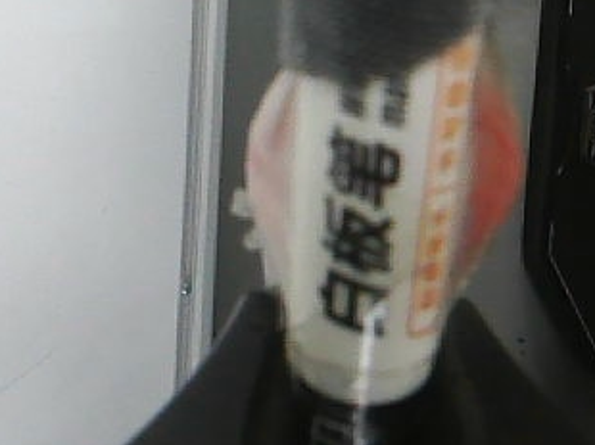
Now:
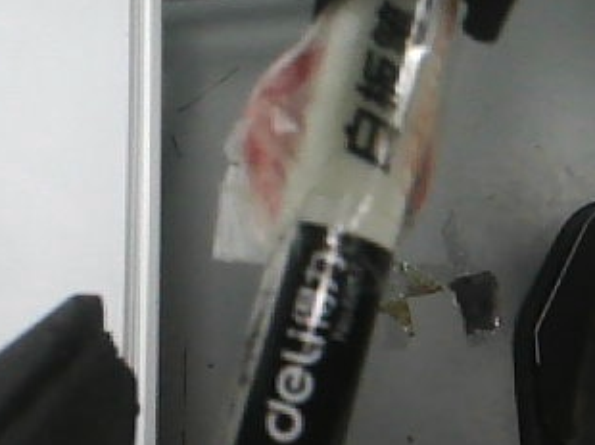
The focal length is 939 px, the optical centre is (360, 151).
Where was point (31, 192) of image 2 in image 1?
out of view
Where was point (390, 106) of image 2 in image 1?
moved
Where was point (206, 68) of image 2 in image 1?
out of view
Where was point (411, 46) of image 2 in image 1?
moved
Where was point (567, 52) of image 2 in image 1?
out of view
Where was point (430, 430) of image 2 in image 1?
hidden
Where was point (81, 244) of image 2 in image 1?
out of view
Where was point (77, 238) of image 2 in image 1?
out of view
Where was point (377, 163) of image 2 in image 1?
moved
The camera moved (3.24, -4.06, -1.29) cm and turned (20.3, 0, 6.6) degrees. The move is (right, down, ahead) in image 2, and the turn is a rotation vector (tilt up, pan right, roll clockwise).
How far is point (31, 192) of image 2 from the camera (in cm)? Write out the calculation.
Same point in image 1: out of view, so can't triangulate
Estimated depth ≈ 38.0 cm
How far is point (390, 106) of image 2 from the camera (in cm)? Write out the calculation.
Same point in image 1: it moved, so can't triangulate
Estimated depth ≈ 12.5 cm
